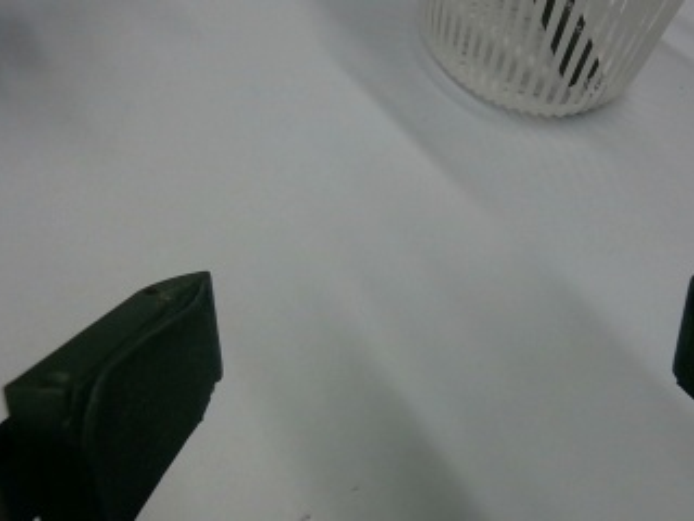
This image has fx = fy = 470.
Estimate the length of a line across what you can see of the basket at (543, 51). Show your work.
Actual size: about 10.6 cm
Edge pixels: (432, 58), (647, 58)
Apparent size = 647 - 432 = 215 px
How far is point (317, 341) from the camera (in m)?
0.183
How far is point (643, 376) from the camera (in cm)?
18.0
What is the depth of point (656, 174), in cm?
22.9
